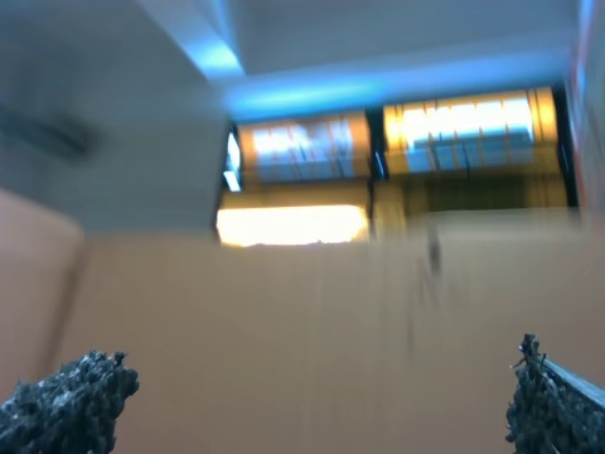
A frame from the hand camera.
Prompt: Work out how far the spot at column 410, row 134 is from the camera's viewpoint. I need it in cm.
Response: Estimated at 291.1cm.

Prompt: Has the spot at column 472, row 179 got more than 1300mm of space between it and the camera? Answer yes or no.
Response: Yes.

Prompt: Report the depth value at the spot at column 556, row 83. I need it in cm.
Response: The depth is 252.4cm.

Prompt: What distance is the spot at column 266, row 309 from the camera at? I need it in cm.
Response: 87.8cm or so.

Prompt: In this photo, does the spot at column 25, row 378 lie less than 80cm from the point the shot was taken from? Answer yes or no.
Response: No.

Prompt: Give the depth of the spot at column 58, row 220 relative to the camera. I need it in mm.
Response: The camera is 1166mm from the spot at column 58, row 220.

